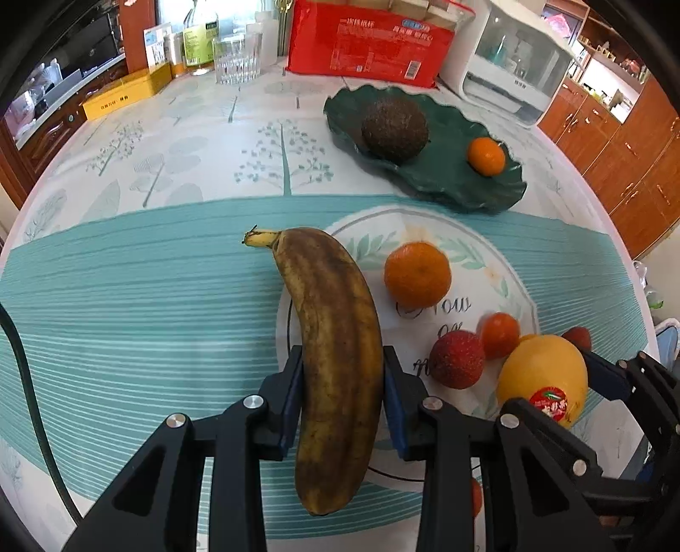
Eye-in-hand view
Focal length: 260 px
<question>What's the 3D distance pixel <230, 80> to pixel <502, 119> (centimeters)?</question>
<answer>54.6 cm.</answer>
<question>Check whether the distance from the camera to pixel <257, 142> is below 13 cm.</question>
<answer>No.</answer>
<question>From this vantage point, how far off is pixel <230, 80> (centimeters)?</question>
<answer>29.6 cm.</answer>
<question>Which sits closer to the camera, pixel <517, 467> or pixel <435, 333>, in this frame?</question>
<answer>Pixel <517, 467>.</answer>
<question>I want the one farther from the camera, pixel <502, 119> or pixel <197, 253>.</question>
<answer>Pixel <502, 119>.</answer>
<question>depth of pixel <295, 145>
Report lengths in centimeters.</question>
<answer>22.4 cm.</answer>
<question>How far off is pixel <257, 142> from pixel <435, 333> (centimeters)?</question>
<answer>23.3 cm.</answer>
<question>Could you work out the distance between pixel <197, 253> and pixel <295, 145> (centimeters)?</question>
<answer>14.2 cm.</answer>
